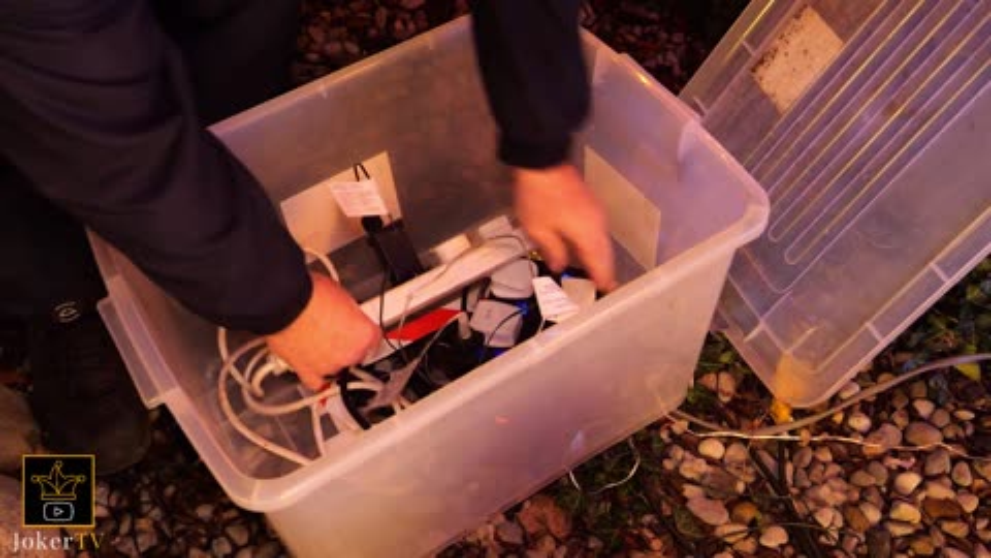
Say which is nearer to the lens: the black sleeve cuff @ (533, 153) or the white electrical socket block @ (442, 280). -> The black sleeve cuff is nearer the lens.
